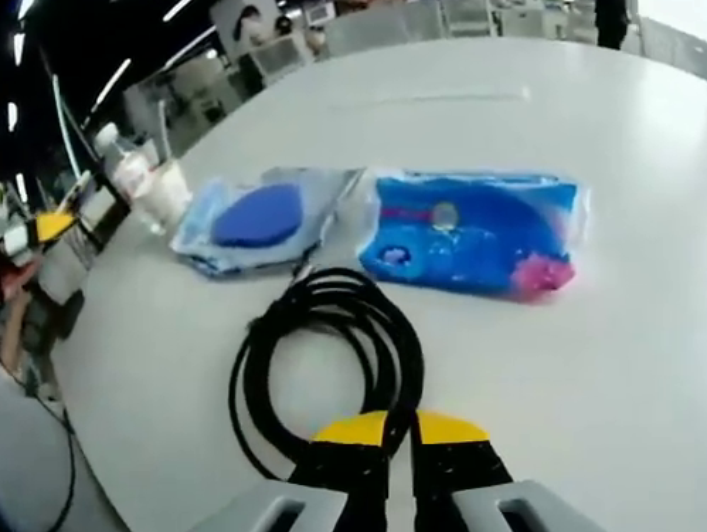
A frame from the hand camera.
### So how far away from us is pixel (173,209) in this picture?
0.292 m

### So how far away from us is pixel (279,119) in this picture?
0.499 m

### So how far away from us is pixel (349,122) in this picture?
0.370 m

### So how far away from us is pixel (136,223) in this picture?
0.463 m

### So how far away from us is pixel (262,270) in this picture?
0.230 m

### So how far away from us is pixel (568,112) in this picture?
0.252 m

